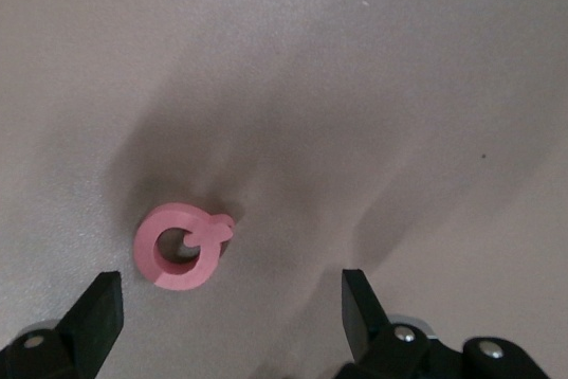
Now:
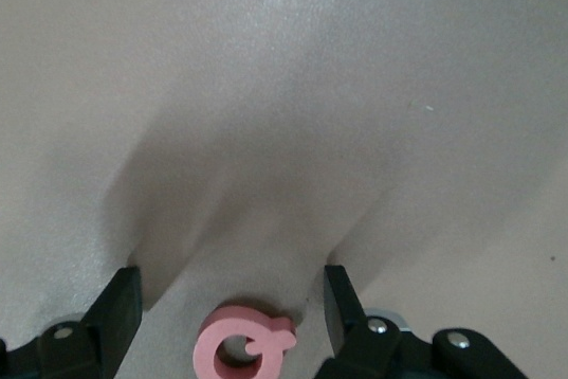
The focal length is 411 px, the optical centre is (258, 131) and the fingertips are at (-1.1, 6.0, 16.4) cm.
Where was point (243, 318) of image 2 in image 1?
[182, 211]
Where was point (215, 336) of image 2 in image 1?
[155, 228]
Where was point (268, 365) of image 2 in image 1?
[205, 257]
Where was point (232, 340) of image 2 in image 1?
[172, 234]
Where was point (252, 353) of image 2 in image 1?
[190, 245]
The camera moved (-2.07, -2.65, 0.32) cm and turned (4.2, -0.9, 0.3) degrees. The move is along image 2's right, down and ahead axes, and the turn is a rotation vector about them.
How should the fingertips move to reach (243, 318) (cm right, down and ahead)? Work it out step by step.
Match in image 1: (182, 211)
Lens distortion: small
Corrected for the turn = (182, 211) rotated by (-4.2, 0.9, -0.3) degrees = (188, 243)
Disparity in y = 243 - 318 = -75 px
Pixels from centre = 243 - 131 = 112 px
Depth = (focal length * move down - pixels from centre * move ahead) / disparity = (411 * (-2.65) - 112 * 0.32) / (-75) = (-1089.15 - 35.84) / (-75) = -1124.99 / (-75) = 15.0 cm
Right of the camera = (x - centre x) * depth / focal length = (243 - 258) * 15.0 / 411 = -0.5 cm
Down from the camera = (y - centre y) * depth / focal length = (318 - 131) * 15.0 / 411 = 6.8 cm
Offset = (right, down, depth) - fingertips = (-0.5, 6.8, 15.0) - (-1.1, 6.0, 16.4) = (0.6, 0.8, -1.4) cm
Is that point where the fingertips would close? yes
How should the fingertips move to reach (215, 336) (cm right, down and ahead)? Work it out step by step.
Match in image 1: (155, 228)
Lens distortion: small
Corrected for the turn = (155, 228) rotated by (-4.2, 0.9, -0.3) degrees = (160, 261)
Disparity in y = 261 - 336 = -75 px
Pixels from centre = 261 - 131 = 130 px
Depth = (focal length * move down - pixels from centre * move ahead) / disparity = (411 * (-2.65) - 130 * 0.32) / (-75) = (-1089.15 - 41.6) / (-75) = -1130.75 / (-75) = 15.1 cm
Right of the camera = (x - centre x) * depth / focal length = (215 - 258) * 15.1 / 411 = -1.6 cm
Down from the camera = (y - centre y) * depth / focal length = (336 - 131) * 15.1 / 411 = 7.5 cm
Offset = (right, down, depth) - fingertips = (-1.6, 7.5, 15.1) - (-1.1, 6.0, 16.4) = (-0.5, 1.5, -1.3) cm
Is that point where the fingertips would close? maybe
